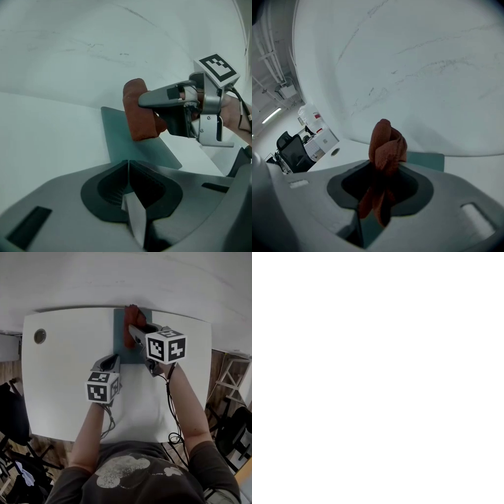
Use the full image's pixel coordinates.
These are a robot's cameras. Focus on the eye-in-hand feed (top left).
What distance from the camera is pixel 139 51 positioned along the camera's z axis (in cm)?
18.5

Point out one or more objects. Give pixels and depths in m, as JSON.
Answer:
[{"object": "notebook", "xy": [142, 150], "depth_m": 0.162}, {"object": "cloth", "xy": [139, 118], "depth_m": 0.151}]

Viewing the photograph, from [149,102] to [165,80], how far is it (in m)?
0.202

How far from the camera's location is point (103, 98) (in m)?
0.245

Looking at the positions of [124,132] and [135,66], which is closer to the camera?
[124,132]

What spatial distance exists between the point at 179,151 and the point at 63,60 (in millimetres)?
448

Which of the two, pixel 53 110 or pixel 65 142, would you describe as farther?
pixel 53 110

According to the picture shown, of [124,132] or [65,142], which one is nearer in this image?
[65,142]

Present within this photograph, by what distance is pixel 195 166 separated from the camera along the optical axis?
0.207m

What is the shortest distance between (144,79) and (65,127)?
0.261m

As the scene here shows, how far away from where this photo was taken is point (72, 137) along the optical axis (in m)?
0.137

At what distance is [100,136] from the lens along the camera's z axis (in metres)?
0.169

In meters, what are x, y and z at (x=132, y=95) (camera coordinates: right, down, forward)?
(0.013, -0.067, 0.169)

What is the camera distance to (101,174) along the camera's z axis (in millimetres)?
73

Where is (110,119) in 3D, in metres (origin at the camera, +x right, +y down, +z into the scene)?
(-0.041, -0.016, 0.206)

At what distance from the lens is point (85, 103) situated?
0.770ft

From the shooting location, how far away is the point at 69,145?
123 mm

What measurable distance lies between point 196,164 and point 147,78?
0.348 meters
